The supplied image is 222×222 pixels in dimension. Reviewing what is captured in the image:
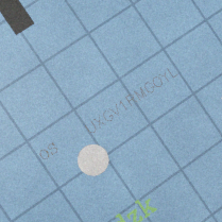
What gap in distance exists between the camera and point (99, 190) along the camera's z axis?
317 millimetres

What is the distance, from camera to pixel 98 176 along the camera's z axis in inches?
12.48

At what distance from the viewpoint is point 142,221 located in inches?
12.55

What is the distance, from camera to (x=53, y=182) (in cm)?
31.3

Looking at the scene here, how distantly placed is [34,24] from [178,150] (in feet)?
0.375

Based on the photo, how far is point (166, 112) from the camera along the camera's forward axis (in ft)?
1.067

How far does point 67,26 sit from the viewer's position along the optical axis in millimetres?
321

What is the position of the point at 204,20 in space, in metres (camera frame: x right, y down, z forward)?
(0.058, -0.056, 0.333)

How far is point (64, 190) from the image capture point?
1.030ft

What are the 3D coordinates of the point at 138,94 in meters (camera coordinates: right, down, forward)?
(0.017, -0.010, 0.324)

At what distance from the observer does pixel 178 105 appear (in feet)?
1.072
